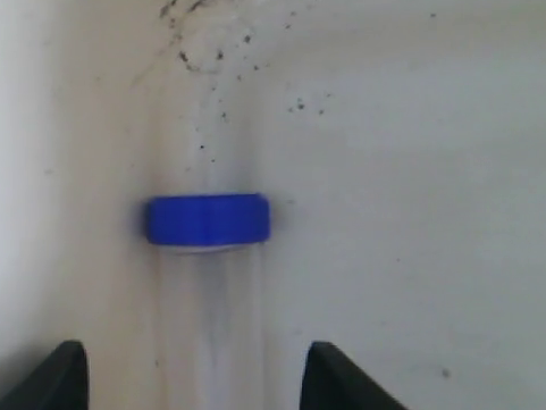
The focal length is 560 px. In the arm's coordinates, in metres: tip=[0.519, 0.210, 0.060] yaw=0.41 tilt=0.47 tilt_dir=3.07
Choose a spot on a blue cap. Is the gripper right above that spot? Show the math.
Blue cap: pixel (232, 218)
Spot straight below the gripper: (258, 325)
Gap right in the image ≈ 0.000 m
Gap up in the image ≈ 0.034 m
Image right, in the arm's axes = (cos(yaw), sin(yaw)) = (cos(0.41), sin(0.41)) = (0.917, 0.399)
Image up, in the arm's axes = (-sin(yaw), cos(yaw)) = (-0.399, 0.917)
Move = gap right × image right + gap up × image up = 0.000 × (0.917, 0.399) + 0.034 × (-0.399, 0.917) = (-0.014, 0.031) m
Goal = tip + move = (0.519, 0.210) + (-0.014, 0.031) = (0.505, 0.241) m
Distance to move = √((-0.014)² + 0.031²) = 0.034 m
Lined up (within 0.02 m)? 0.034 ≥ 0.02, so no
